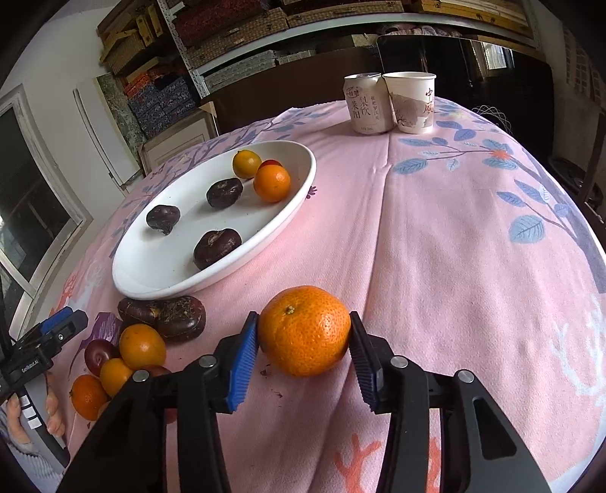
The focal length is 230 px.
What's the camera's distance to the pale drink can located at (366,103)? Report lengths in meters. About 0.256 m.
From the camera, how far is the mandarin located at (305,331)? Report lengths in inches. About 3.7 in.
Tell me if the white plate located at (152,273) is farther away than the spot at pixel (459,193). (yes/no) Yes.
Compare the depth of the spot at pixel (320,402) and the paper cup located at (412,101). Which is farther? The paper cup located at (412,101).
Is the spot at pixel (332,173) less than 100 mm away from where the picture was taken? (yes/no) No.
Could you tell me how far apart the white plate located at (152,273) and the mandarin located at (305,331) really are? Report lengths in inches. About 7.8 in.
